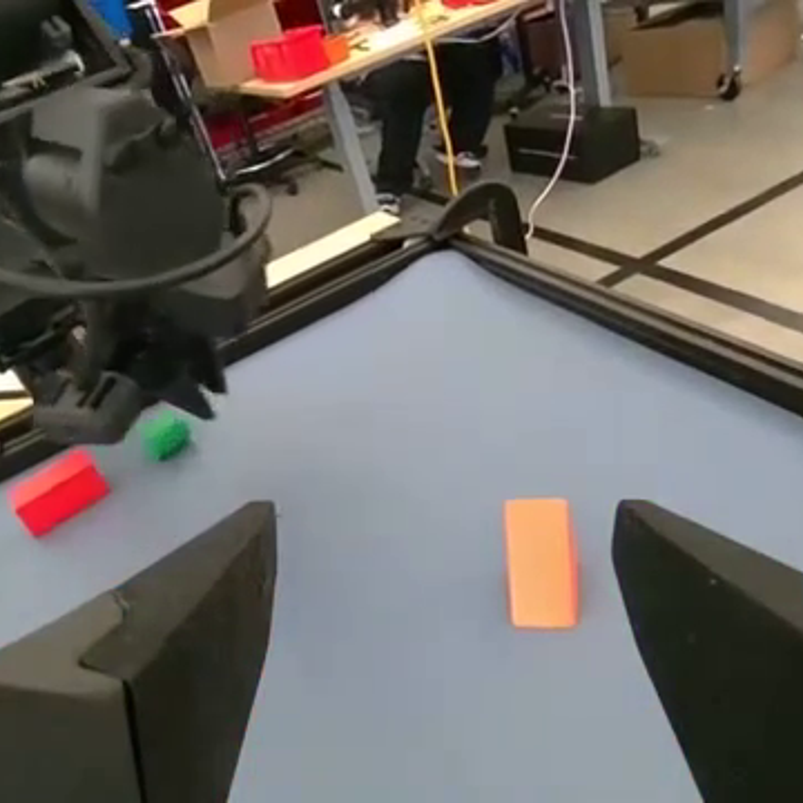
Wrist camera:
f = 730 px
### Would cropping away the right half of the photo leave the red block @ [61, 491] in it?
yes

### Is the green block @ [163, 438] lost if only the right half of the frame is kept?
yes

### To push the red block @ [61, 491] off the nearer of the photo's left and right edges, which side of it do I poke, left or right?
right

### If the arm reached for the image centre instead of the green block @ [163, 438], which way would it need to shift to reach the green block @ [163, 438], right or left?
left

